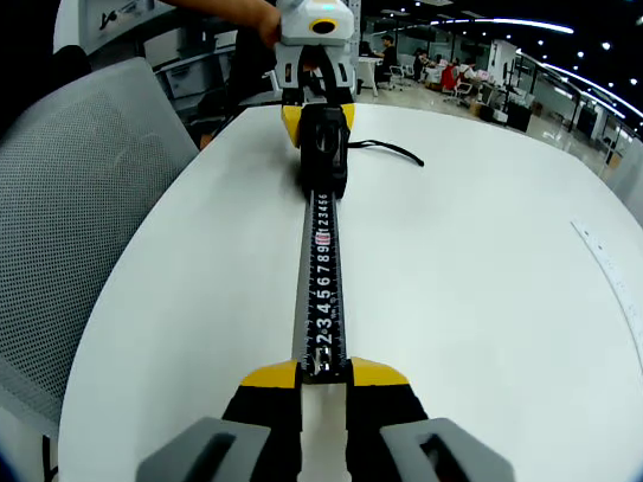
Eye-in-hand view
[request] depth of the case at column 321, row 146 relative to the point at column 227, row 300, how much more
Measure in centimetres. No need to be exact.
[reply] Approx. 5 centimeters
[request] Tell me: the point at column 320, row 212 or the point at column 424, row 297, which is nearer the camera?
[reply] The point at column 424, row 297
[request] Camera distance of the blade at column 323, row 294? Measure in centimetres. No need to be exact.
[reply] Approx. 15 centimeters
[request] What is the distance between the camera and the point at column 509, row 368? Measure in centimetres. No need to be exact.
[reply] Approx. 12 centimeters
